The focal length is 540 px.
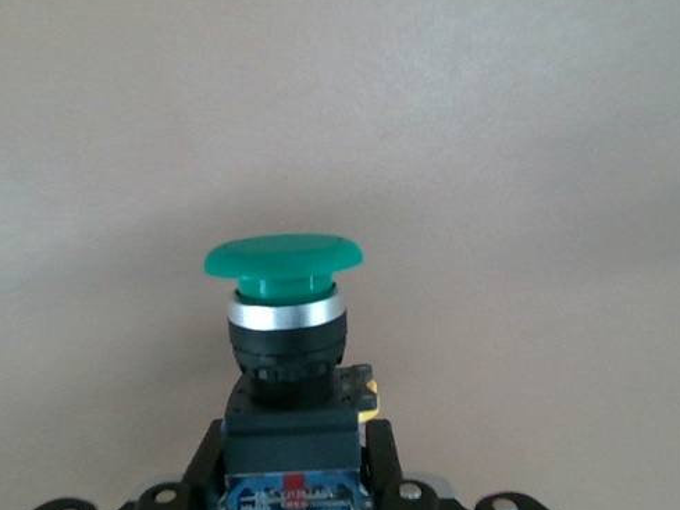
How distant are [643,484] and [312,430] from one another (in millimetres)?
314

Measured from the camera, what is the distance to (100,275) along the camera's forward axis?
32.1 cm

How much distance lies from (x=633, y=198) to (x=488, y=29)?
0.410 ft

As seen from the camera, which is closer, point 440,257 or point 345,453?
point 345,453

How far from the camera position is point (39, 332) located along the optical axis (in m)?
0.330

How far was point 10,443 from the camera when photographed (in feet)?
1.135

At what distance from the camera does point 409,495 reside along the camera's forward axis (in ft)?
0.375

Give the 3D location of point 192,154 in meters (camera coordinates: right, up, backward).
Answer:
(-0.084, 0.057, -0.305)

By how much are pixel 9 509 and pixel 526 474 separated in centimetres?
34.1

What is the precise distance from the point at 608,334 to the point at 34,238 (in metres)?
0.347

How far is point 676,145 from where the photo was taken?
0.298 m

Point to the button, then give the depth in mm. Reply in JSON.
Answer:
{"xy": [282, 331], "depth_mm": 122}

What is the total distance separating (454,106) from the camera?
0.972 feet

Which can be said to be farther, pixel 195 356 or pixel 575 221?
pixel 195 356

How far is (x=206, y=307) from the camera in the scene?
32.4 cm

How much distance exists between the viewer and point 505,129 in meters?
0.298

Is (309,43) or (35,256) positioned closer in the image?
(309,43)

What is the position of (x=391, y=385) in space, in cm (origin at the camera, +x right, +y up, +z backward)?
(3.1, -8.0, -33.1)
